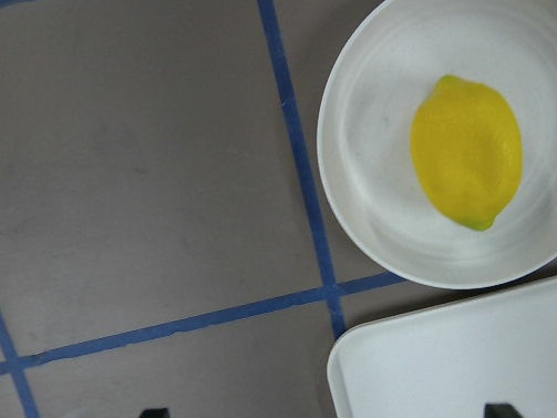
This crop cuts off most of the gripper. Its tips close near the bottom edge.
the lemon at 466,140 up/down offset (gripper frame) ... 3.7 in up
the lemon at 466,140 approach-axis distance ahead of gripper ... 5.6 in
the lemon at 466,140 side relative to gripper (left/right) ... right
